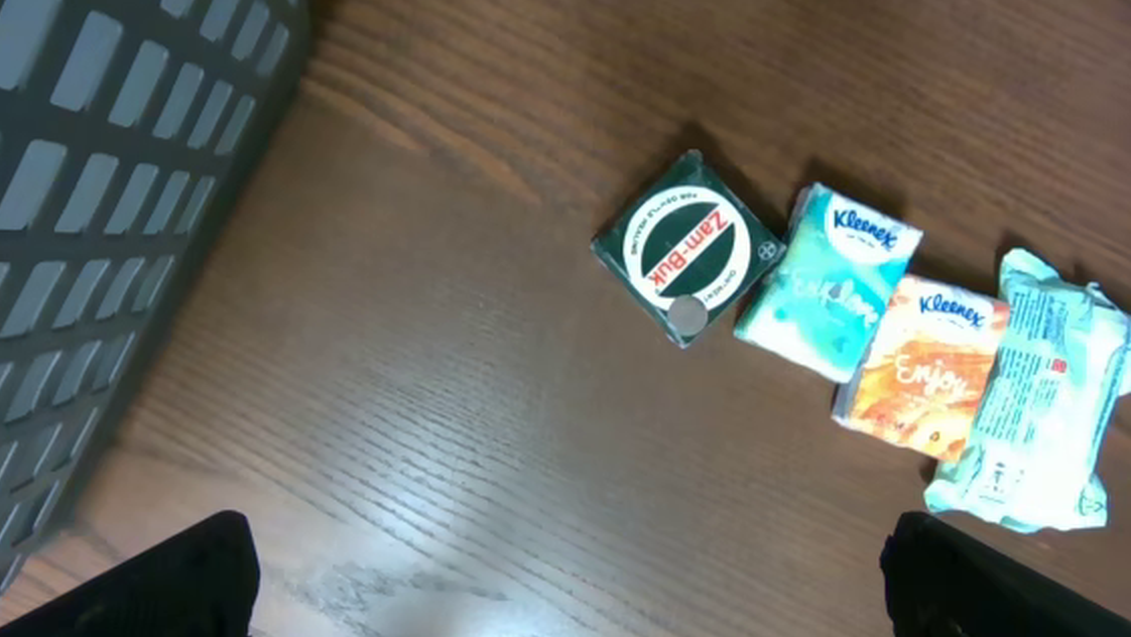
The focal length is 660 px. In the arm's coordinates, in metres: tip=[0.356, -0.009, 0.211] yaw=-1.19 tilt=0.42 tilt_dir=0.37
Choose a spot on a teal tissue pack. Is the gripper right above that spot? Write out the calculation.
Teal tissue pack: pixel (811, 319)
Spot straight below the gripper: (556, 375)
Gap right in the image ≈ 0.109 m
Gap up in the image ≈ 0.030 m
Image right, in the arm's axes = (cos(yaw), sin(yaw)) = (cos(-1.19), sin(-1.19)) = (0.372, -0.928)
Image up, in the arm's axes = (-sin(yaw), cos(yaw)) = (0.928, 0.372)
Move = gap right × image right + gap up × image up = 0.109 × (0.372, -0.928) + 0.030 × (0.928, 0.372) = (0.068, -0.090) m
Target = tip + move = (0.356, -0.009) + (0.068, -0.090) = (0.424, -0.099) m
Distance to move = √(0.068² + (-0.090)²) = 0.113 m
Lined up (within 0.02 m)? 0.113 ≥ 0.02, so no
